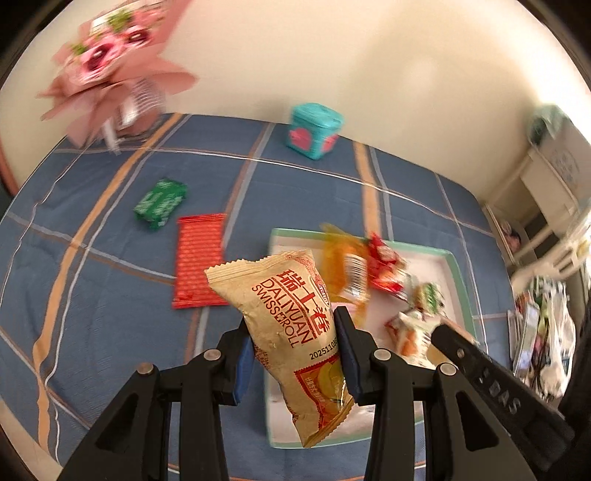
the camera and point (461, 340) less than 5.9 cm apart? Answer yes or no.

No.

For point (302, 153) and point (310, 239), how much farther from the camera is the first (centimeters)?

11.8

Give me the depth of point (334, 320). Use centimeters.

10.4

Need depth of point (449, 299) from the camera. Use centimeters.

29.0

What's the camera depth reading for point (232, 174) (centimeters)?

32.9

Need depth of point (297, 307) from the camera. Use centimeters.

9.4

